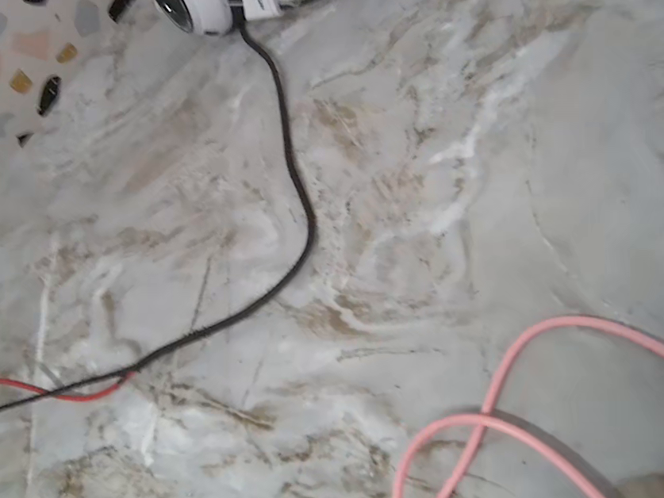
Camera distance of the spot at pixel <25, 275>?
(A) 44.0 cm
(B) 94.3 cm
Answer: A
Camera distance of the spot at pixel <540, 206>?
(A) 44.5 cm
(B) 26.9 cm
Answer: B
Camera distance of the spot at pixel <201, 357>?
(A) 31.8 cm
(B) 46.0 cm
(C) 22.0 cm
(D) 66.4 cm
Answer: A
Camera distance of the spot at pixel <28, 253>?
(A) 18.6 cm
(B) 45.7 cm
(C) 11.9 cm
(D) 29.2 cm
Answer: B
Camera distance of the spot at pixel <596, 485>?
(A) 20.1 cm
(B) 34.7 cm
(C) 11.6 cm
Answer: A
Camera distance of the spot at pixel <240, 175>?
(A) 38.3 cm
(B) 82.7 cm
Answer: A
